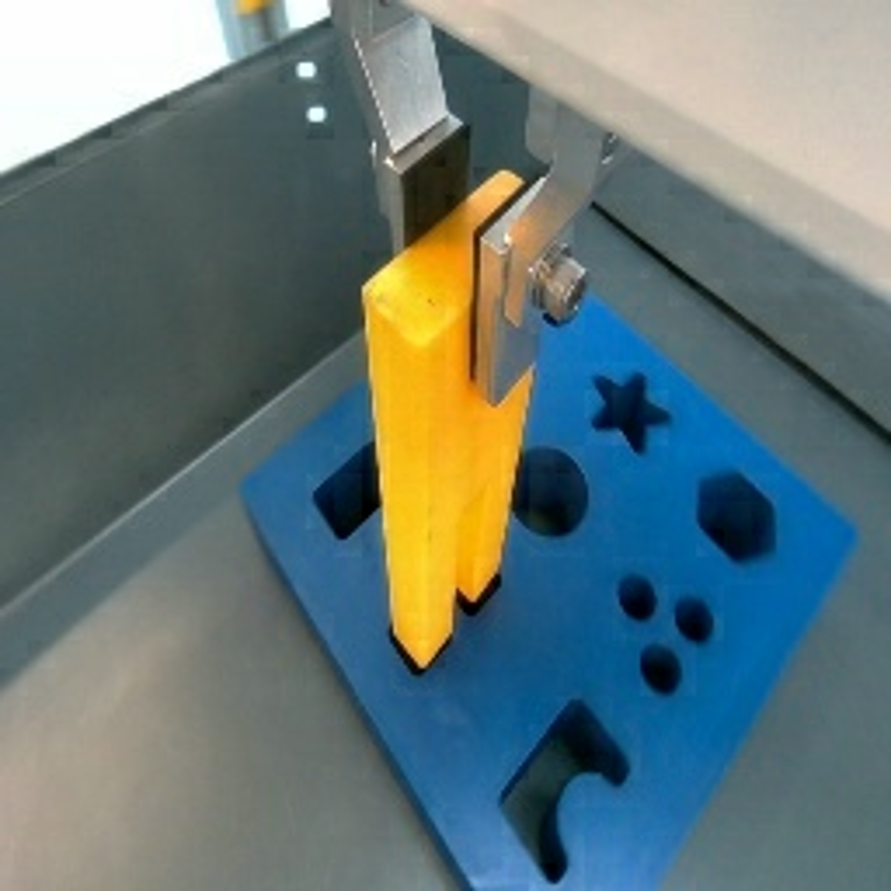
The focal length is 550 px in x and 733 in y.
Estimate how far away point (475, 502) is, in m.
0.20
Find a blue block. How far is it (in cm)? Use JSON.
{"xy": [663, 572], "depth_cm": 26.3}
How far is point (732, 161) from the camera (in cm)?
6.5
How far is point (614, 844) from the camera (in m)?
0.21
